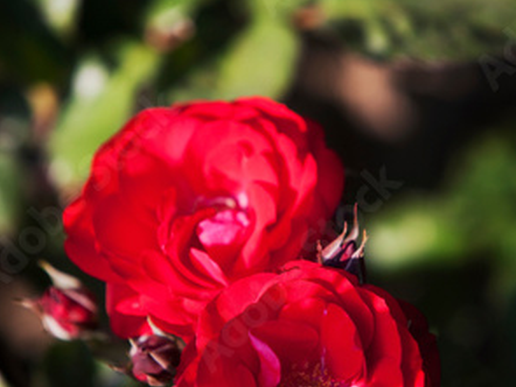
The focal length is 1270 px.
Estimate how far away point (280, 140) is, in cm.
29.4
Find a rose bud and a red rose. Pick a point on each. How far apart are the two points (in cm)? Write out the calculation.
Rose bud: pixel (65, 307), depth ≈ 32.6 cm
Red rose: pixel (200, 207), depth ≈ 31.2 cm
Difference in the image plane ≈ 4.4 cm
Depth difference = 32.6 - 31.2 = 1.4 cm
Straight-line distance = sqrt(difference in the image plane^2 + depth difference^2) = sqrt(4.4^2 + 1.4^2) = 4.6 cm
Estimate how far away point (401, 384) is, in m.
0.269
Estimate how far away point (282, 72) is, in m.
0.421
